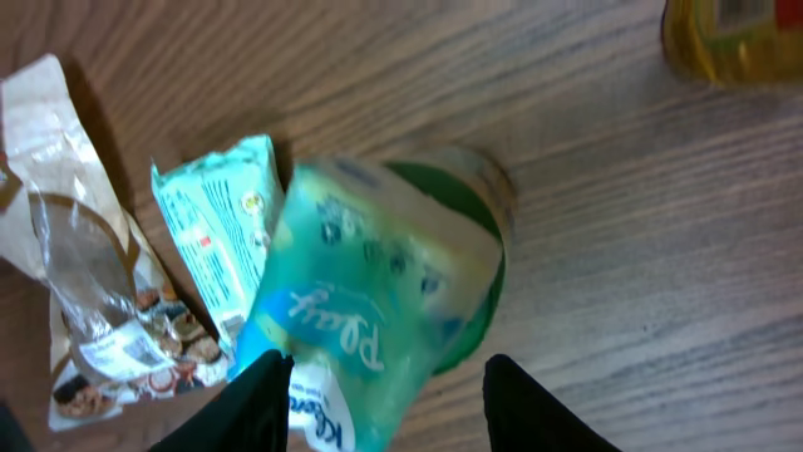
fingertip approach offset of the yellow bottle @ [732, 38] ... 4.2 cm.
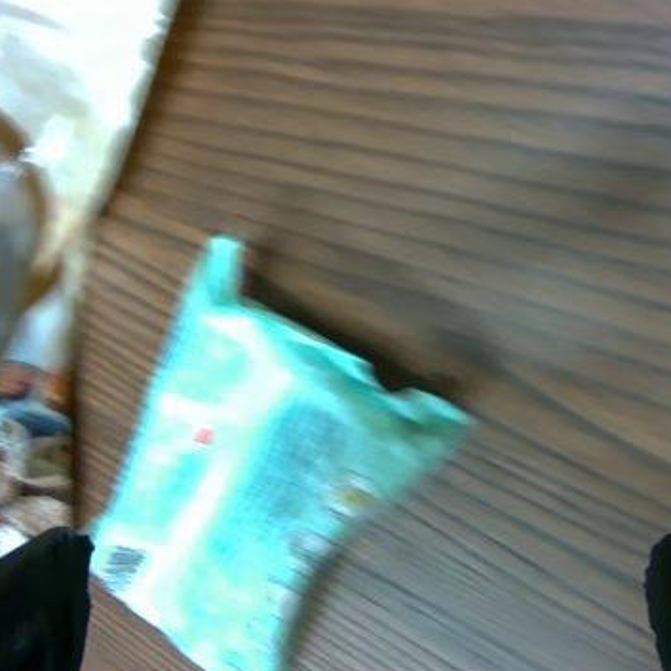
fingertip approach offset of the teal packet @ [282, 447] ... 5.5 cm.
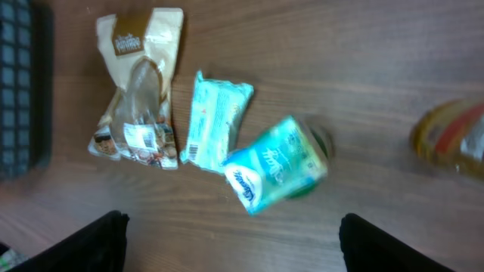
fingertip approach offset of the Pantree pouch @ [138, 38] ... 28.1 cm.
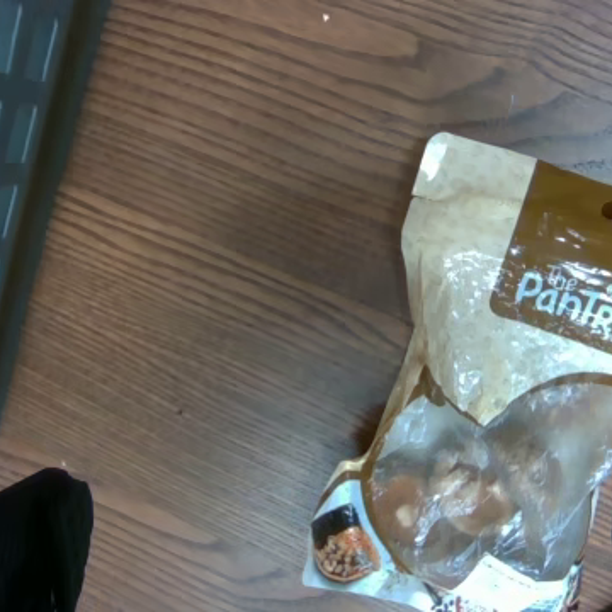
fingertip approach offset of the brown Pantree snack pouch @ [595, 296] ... 12.2 cm.
